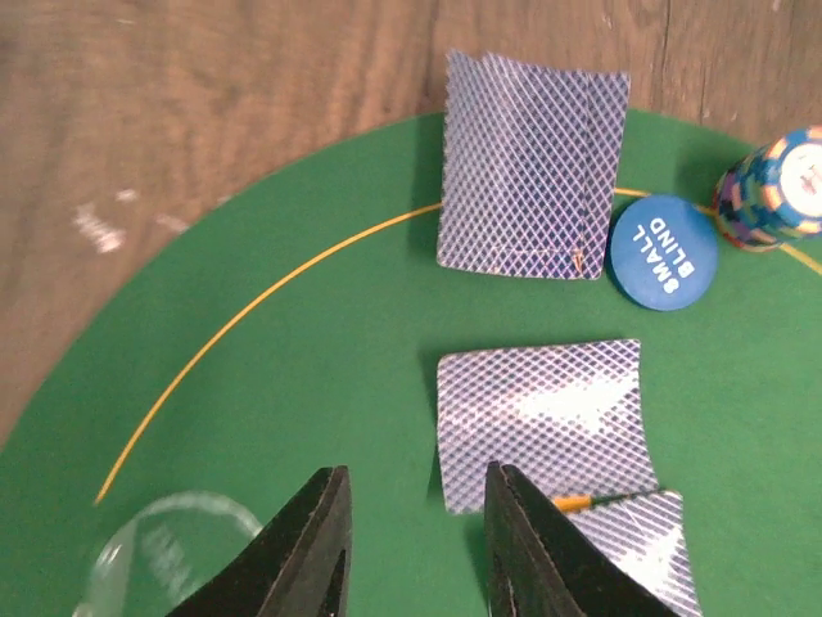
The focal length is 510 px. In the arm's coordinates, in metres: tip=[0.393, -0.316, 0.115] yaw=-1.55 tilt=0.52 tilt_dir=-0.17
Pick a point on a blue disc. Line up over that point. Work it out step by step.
Blue disc: pixel (663, 241)
Spot straight below the gripper: (391, 422)
Error right in the picture: about 0.114 m
Error up in the picture: about 0.072 m
Picture right, in the arm's axes = (cos(yaw), sin(yaw)) = (cos(-1.55), sin(-1.55)) = (0.021, -1.000)
Picture up, in the arm's axes = (-sin(yaw), cos(yaw)) = (1.000, 0.021)
Move = error right * picture right + error up * picture up = 0.114 * (0.021, -1.000) + 0.072 * (1.000, 0.021) = (0.074, -0.112) m
Goal = tip + move = (0.393, -0.316) + (0.074, -0.112) = (0.467, -0.428) m
Distance to move = sqrt(0.074^2 + (-0.112)^2) = 0.134 m
Lined up to begin with (within 0.02 m)? 0.134 >= 0.02, so no
